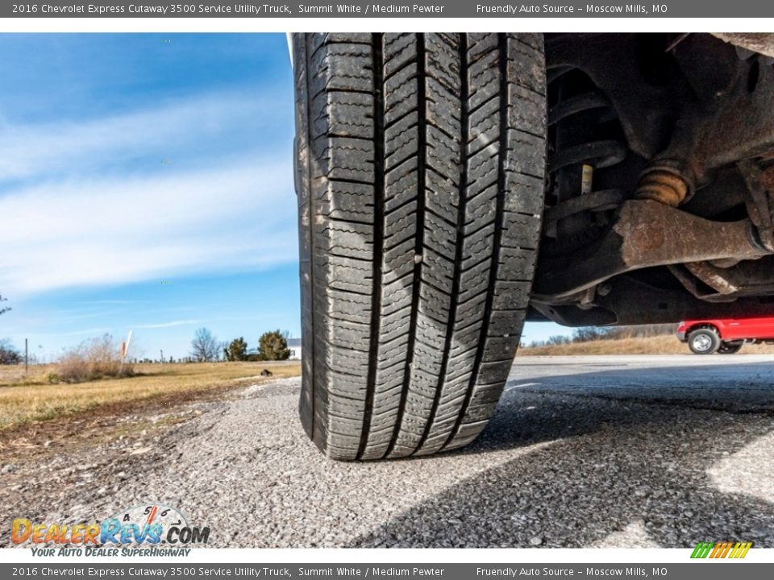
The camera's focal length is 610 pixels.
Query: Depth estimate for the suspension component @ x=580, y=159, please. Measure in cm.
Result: about 86.7 cm
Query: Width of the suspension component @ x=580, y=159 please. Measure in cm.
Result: about 11.3 cm
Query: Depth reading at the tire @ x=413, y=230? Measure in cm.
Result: about 65.9 cm
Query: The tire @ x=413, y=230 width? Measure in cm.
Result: about 25.7 cm
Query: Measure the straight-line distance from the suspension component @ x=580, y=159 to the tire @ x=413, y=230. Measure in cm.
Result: about 34.3 cm
